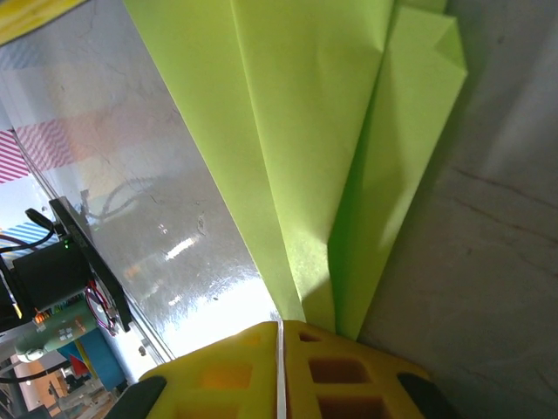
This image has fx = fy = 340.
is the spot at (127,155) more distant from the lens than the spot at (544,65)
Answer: Yes
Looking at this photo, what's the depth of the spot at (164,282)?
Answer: Approx. 18.7 cm
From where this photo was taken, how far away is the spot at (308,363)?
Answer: Approx. 6.8 cm
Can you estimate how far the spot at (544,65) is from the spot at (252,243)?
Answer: Approx. 7.1 cm
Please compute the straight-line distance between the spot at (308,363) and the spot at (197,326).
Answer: Approx. 11.8 cm
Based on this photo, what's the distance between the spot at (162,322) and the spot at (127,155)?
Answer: Approx. 13.4 cm
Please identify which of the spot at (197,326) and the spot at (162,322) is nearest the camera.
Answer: The spot at (197,326)
